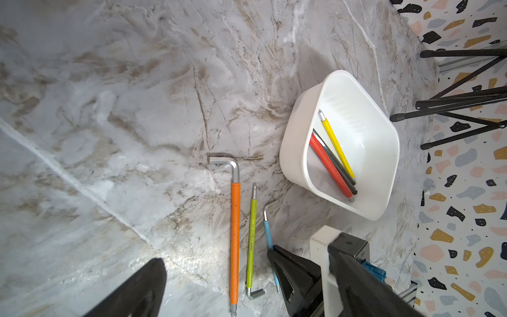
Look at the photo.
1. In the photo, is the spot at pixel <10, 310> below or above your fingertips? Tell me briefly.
In the photo, the spot at pixel <10, 310> is below the fingertips.
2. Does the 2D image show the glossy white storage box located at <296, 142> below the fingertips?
No.
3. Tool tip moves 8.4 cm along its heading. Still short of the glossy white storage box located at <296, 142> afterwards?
Yes
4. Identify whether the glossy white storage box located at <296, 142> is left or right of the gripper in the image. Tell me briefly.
Right!
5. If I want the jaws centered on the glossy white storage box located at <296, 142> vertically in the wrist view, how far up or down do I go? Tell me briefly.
Moving 1.0 cm up aligns it.
